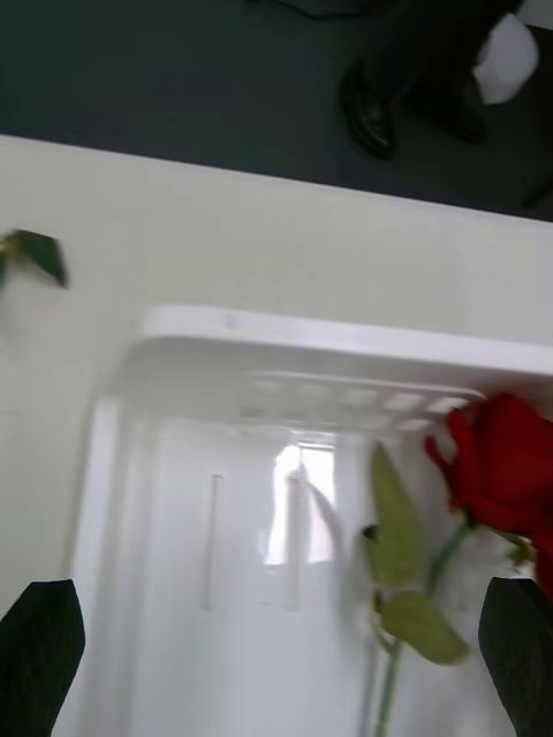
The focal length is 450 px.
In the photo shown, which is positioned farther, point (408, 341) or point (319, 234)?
point (319, 234)

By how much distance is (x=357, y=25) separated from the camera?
4.884 feet

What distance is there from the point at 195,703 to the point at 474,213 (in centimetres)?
40.5

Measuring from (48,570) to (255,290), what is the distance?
0.716 ft

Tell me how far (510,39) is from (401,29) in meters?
0.52

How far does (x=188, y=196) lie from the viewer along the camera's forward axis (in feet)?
1.13

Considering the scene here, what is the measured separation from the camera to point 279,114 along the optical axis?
1.31 meters

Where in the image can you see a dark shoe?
(369, 109)

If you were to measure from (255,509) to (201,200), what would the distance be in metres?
0.23

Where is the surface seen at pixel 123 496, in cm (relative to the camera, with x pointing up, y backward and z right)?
(-7.1, -25.3, -8.2)

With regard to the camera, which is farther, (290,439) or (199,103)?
(199,103)

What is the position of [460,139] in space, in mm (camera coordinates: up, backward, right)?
(734, -1429, 604)

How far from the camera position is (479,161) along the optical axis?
1.40 m

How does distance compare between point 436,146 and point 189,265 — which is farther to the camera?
point 436,146

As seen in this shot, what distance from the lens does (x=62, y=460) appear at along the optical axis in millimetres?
272

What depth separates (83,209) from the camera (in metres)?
0.33

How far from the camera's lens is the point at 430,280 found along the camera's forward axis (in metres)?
0.36

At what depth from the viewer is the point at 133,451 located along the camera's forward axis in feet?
0.86
